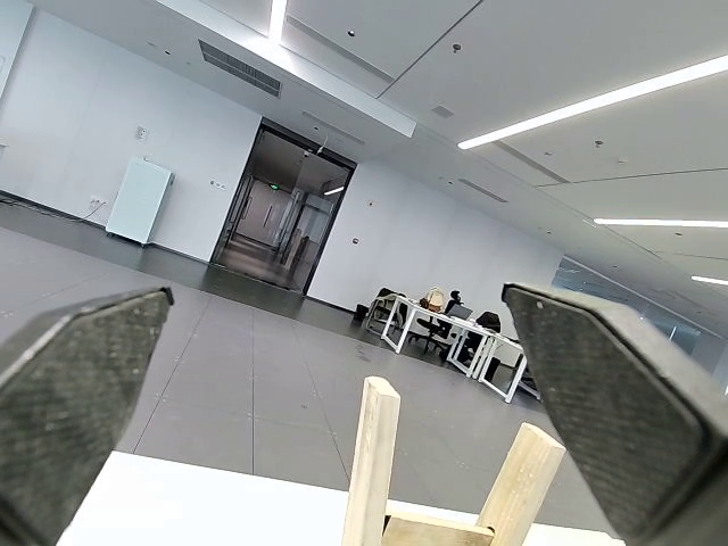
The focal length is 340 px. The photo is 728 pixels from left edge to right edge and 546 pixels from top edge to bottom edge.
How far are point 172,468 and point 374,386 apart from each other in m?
0.300

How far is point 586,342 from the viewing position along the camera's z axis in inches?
2.53

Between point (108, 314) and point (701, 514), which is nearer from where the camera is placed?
point (701, 514)

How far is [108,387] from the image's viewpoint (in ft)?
0.233

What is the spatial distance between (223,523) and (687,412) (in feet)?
1.401

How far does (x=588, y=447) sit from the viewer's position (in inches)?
2.55

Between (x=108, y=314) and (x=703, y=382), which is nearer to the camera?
(x=703, y=382)

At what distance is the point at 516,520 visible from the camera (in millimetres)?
286

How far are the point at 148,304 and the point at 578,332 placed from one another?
9.6 cm

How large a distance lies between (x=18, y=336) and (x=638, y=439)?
0.329 ft

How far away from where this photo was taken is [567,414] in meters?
0.071

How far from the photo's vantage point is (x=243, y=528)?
0.360 metres

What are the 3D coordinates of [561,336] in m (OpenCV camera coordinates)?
(0.042, 0.011, 0.071)

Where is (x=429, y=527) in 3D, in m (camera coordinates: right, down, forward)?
(0.057, 0.192, 0.272)

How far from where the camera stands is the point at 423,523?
27.0 centimetres

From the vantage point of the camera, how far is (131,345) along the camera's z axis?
79 mm

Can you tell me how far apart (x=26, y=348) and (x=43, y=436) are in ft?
0.046

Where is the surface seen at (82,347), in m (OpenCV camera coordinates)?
(-0.050, 0.012, 0.062)

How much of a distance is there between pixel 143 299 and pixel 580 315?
9.5cm

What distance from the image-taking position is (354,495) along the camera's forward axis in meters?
0.258

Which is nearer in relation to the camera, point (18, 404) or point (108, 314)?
point (18, 404)
